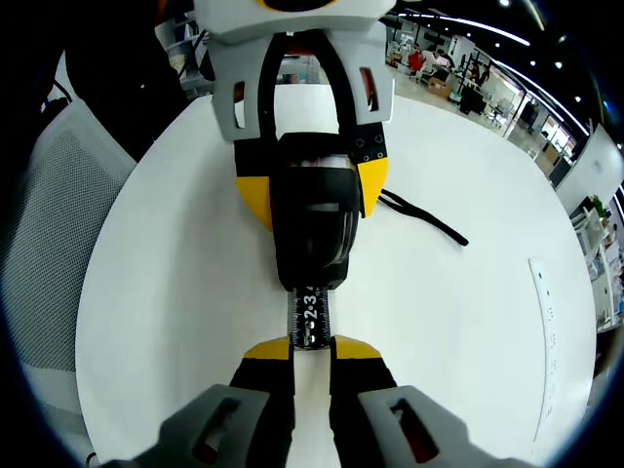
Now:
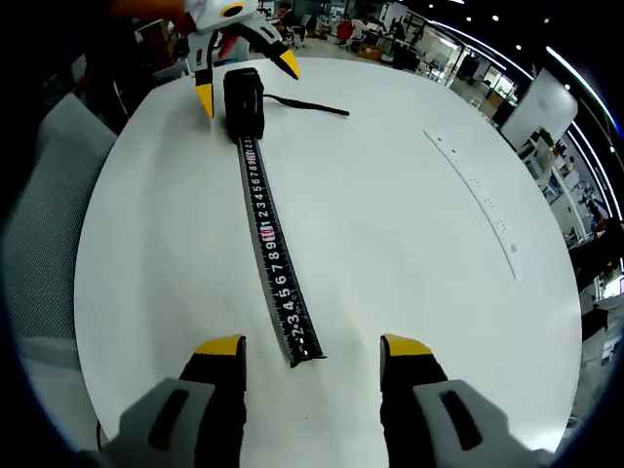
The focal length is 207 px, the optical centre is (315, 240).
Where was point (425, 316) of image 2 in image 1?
out of view
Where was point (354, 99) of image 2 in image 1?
[465, 195]
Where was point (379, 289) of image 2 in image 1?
out of view
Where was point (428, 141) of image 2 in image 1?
[530, 280]
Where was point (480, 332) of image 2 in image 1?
out of view
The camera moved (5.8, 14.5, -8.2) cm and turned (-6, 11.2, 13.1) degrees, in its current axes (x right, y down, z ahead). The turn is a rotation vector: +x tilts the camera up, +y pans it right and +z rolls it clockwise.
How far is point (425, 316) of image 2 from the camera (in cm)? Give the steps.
Same point in image 1: out of view, so can't triangulate
Depth ~ 16.0 cm
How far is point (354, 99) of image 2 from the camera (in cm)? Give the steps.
Same point in image 1: (465, 195)
Lens distortion: too large to triangulate
Depth ~ 31.8 cm
